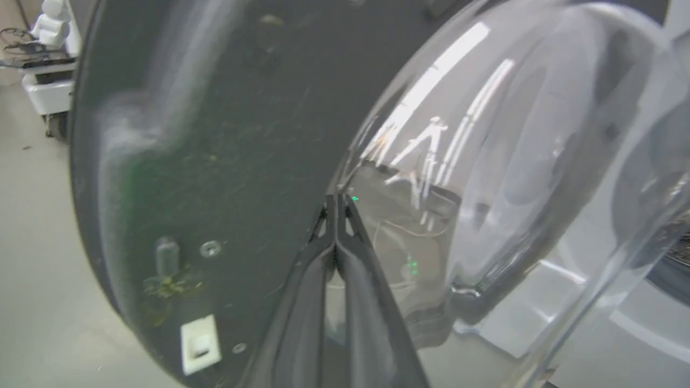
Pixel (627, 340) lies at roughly 38.1 cm from the camera.
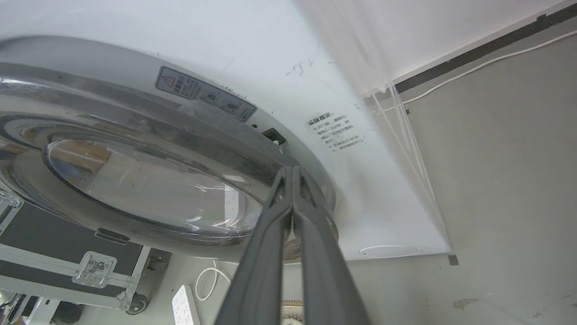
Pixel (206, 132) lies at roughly 13.4 cm from the camera.
